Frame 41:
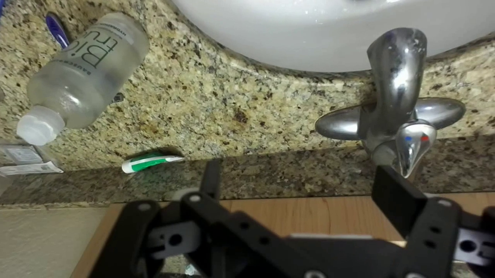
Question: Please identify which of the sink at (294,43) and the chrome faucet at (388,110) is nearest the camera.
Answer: chrome faucet

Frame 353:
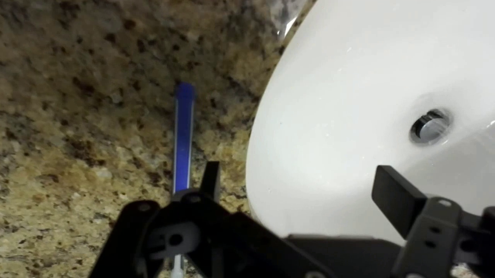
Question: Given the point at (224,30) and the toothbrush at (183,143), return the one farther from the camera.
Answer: toothbrush at (183,143)

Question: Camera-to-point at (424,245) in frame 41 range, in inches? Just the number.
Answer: 3.3

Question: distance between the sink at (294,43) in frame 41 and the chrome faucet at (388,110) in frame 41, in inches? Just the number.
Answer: 5.2

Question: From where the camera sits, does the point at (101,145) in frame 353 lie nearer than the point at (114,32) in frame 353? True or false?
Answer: False

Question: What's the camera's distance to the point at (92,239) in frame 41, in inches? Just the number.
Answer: 16.8

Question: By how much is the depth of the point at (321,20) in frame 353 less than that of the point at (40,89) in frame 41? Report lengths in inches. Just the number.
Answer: 2.6

